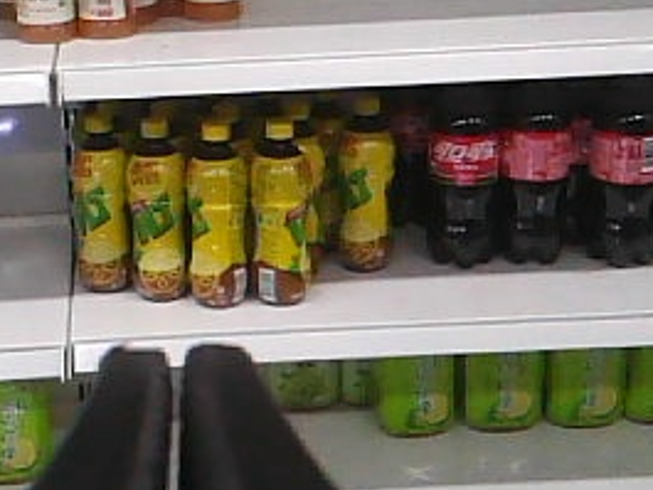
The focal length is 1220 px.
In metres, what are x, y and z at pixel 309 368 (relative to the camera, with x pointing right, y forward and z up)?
(-0.025, 1.612, -0.160)

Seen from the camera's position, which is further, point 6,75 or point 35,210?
point 35,210

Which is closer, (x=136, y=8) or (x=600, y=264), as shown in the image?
(x=136, y=8)

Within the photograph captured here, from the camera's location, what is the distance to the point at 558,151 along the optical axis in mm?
1194

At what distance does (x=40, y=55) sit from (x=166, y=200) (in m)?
0.216

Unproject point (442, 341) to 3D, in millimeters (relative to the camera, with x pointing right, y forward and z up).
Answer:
(101, 1131, -86)

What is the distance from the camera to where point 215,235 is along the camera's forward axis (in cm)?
131.1

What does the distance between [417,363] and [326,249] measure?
0.578 feet

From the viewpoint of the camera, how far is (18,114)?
1517 mm

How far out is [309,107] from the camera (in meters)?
1.187

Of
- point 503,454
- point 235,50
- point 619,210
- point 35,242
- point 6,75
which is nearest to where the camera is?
point 235,50

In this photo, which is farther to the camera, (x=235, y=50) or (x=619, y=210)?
(x=619, y=210)

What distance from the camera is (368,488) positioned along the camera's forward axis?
128.0cm

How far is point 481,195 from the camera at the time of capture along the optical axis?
1.205m

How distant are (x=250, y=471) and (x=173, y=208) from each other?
4.057 ft

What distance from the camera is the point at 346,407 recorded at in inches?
54.26

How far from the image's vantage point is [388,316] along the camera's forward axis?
1143 mm

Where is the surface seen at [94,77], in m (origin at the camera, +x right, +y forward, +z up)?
(-0.223, 1.154, 0.161)

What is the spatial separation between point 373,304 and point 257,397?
41.70 inches

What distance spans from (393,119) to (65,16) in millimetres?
360

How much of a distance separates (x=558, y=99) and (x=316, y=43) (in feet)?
0.875

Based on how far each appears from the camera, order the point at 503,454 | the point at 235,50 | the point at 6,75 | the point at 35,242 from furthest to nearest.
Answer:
the point at 35,242 → the point at 503,454 → the point at 6,75 → the point at 235,50

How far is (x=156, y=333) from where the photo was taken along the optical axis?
1.294 meters
